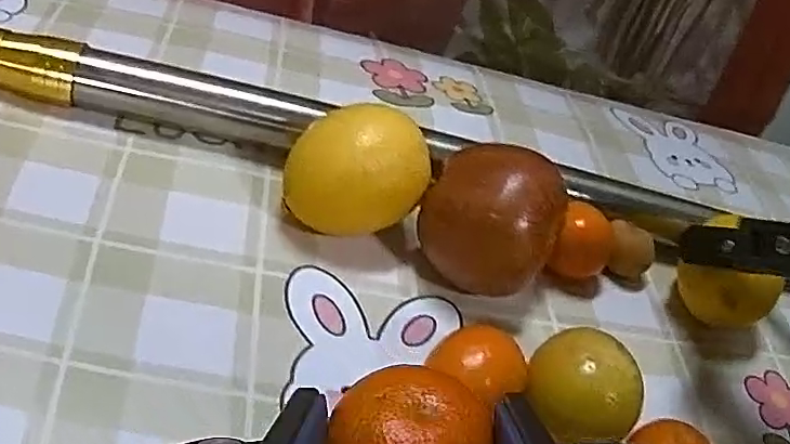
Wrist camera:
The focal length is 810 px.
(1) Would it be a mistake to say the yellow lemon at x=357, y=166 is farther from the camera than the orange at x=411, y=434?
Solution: no
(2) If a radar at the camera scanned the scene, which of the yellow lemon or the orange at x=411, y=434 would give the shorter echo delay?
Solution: the orange
